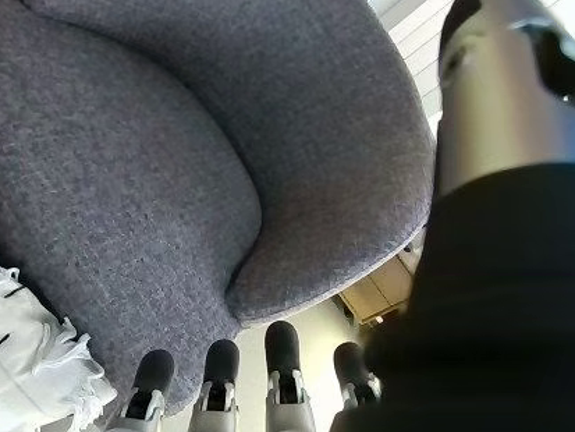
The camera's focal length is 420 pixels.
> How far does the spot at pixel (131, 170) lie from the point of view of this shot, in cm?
56.9 centimeters
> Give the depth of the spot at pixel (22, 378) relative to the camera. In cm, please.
38.0 centimeters
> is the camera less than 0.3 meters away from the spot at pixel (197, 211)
no
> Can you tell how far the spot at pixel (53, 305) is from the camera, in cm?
44.3 centimeters
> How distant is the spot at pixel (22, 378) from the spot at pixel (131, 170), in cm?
29.1 centimeters
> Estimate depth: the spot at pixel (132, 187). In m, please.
0.552 meters
